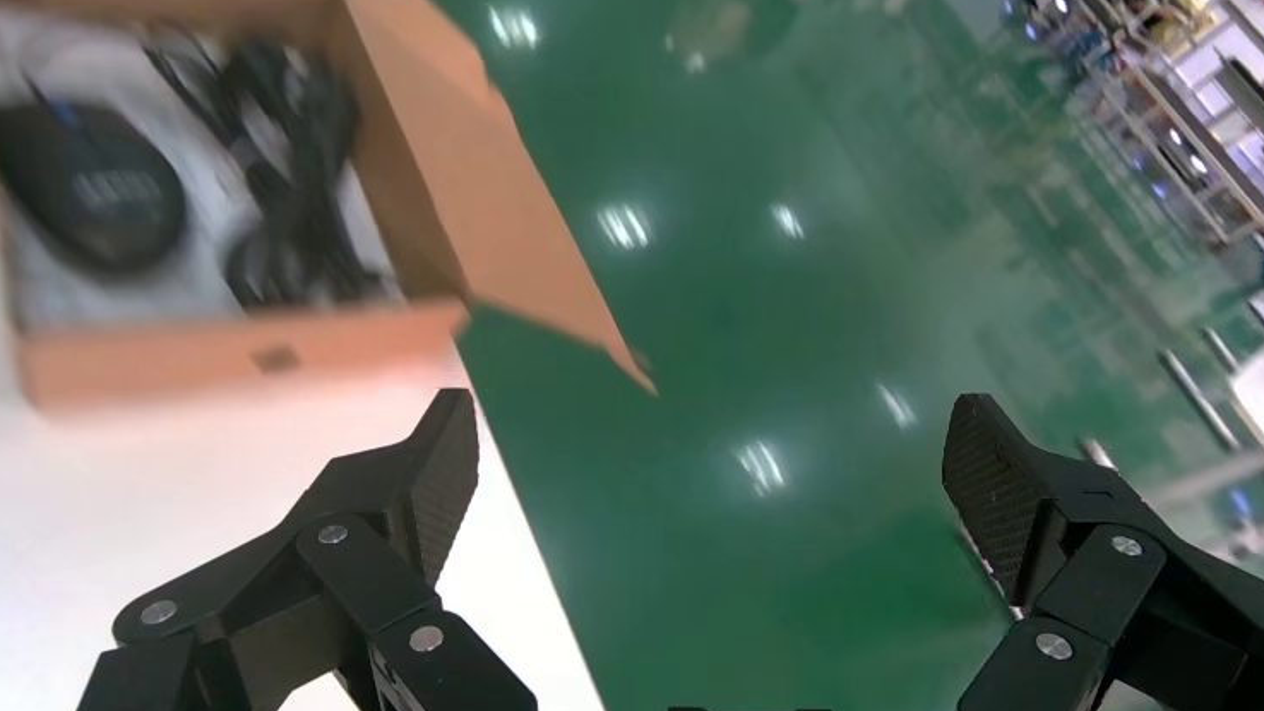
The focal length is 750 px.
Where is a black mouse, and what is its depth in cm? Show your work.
Position in the image: (88, 177)
Edges: (38, 103), (152, 266)
Apparent size = sqrt((152 - 38)^2 + (266 - 103)^2) = 199 px
Physical size ≈ 9.9 cm
Distance = focal length * physical size / apparent size = 750 * 9.9 / 199 = 37.3 cm
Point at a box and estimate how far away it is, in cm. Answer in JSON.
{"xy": [482, 249], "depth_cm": 42.1}
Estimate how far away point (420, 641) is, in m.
0.08
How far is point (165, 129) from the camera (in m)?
0.39
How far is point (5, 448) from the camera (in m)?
0.29
